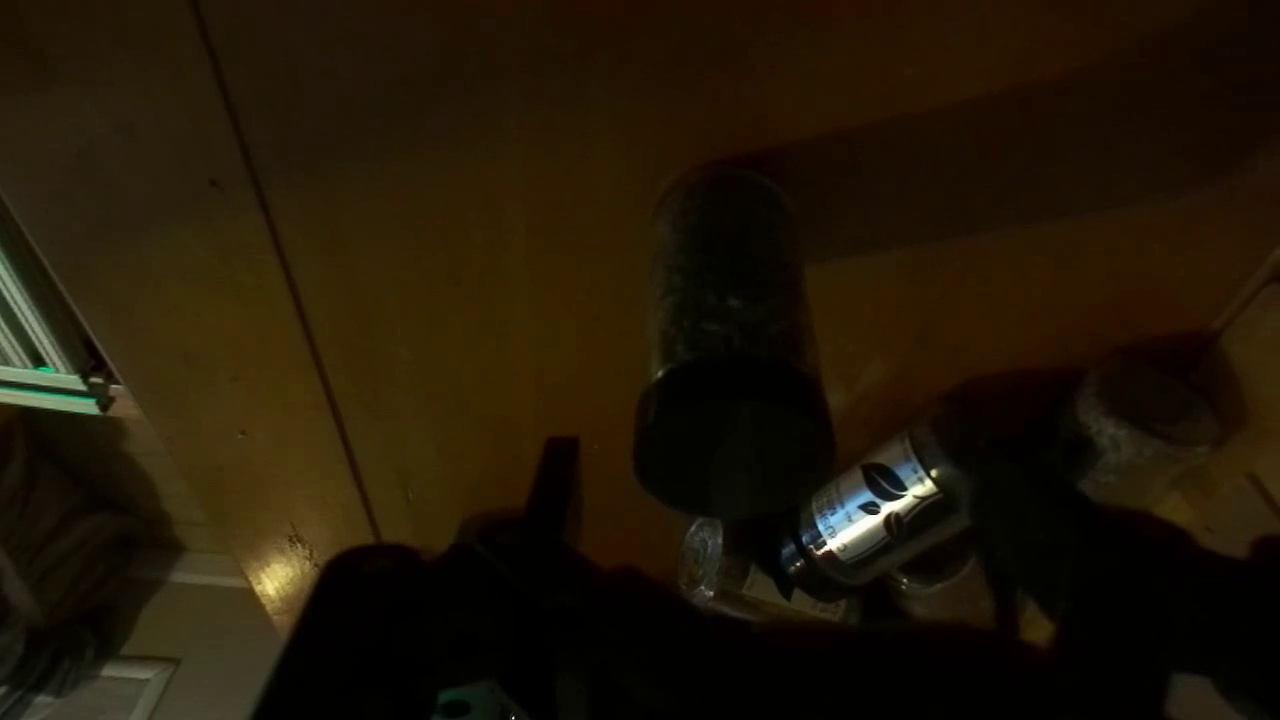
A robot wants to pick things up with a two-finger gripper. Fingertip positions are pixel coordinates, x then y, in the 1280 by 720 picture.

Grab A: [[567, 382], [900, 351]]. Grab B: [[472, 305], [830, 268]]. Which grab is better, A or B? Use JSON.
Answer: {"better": "A", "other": "slips"}

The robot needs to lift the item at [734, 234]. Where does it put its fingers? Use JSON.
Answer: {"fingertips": [[595, 377], [867, 364]]}

